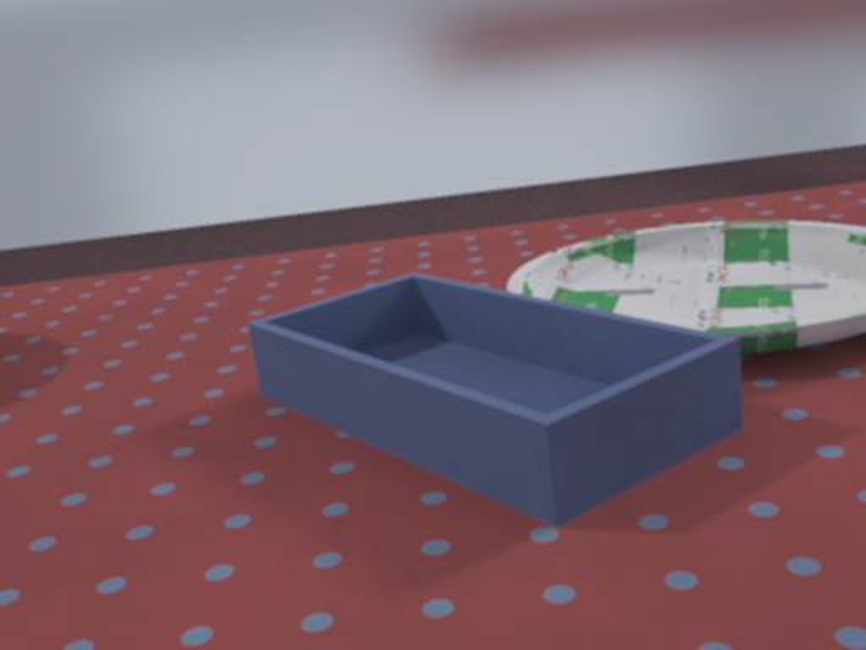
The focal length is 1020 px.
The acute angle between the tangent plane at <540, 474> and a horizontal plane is 90°.
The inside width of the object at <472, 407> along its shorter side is 2 in.
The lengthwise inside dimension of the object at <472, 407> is 5 in.
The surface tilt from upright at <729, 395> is 0°.
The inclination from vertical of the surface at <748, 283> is 90°.
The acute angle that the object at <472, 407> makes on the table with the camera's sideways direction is 52°.
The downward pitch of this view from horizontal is 17°.
